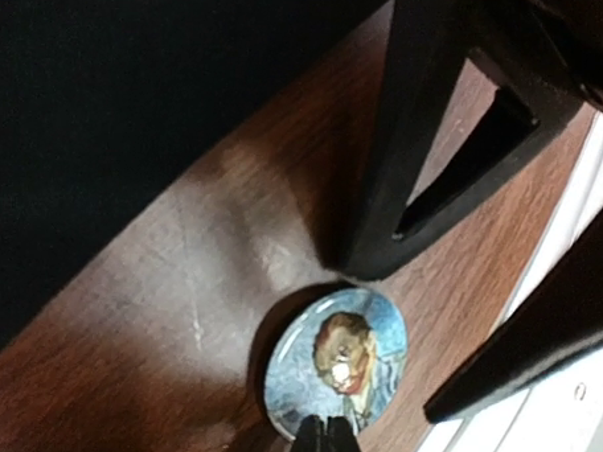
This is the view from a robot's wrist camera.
Which is farther from the spot the photo was taken from, the spot at pixel 385,184 or the spot at pixel 511,307?
[A] the spot at pixel 385,184 [B] the spot at pixel 511,307
B
Estimate the camera's range to the spot at pixel 422,144.
[A] 12.5 cm [B] 8.8 cm
B
Depth estimate for the spot at pixel 444,424, please.
[A] 13.2 cm [B] 19.5 cm
A
Give me the range from the camera to the spot at pixel 246,82.
[A] 9.5 cm [B] 19.2 cm [C] 4.7 cm
A
Give me the depth of the spot at pixel 382,368.
[A] 46.3 cm [B] 11.3 cm [C] 94.0 cm [D] 22.8 cm
B
